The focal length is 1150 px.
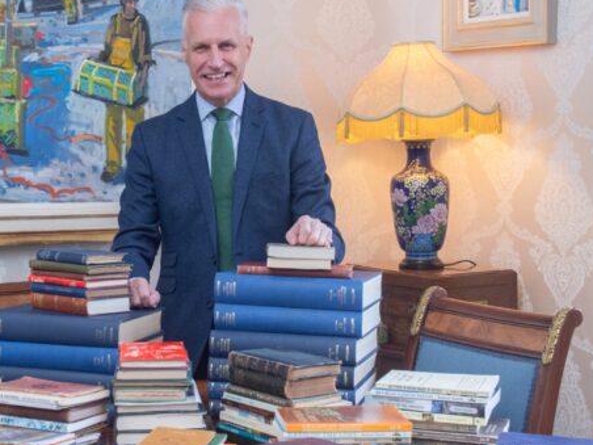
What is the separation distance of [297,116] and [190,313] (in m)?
0.63

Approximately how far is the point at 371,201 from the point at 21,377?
2.56 metres

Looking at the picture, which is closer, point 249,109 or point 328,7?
point 249,109

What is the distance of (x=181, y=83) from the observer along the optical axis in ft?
13.1

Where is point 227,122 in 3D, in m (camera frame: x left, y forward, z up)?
(0.19, 3.22, 0.28)

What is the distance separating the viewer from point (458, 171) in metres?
4.35

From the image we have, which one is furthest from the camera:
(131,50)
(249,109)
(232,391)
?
(131,50)

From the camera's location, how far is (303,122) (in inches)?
128

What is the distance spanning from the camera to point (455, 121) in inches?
153

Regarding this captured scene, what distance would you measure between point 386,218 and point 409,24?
0.77 m

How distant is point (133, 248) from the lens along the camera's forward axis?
316 centimetres

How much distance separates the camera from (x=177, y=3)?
3.99m

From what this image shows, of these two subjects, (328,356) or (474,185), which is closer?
(328,356)

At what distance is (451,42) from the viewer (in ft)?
14.2

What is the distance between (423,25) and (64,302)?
2629mm

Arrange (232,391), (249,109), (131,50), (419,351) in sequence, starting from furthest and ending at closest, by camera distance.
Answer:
(131,50) → (249,109) → (419,351) → (232,391)

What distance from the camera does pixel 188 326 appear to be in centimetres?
317

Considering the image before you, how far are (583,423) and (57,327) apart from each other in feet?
7.26

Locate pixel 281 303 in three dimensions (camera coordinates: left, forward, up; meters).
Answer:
(0.03, 2.17, -0.15)

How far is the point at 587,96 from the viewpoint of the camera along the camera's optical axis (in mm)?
3829

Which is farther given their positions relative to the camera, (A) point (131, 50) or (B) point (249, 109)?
(A) point (131, 50)

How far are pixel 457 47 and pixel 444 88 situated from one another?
446 mm

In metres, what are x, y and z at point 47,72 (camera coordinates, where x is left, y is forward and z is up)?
(0.82, 3.74, 0.49)
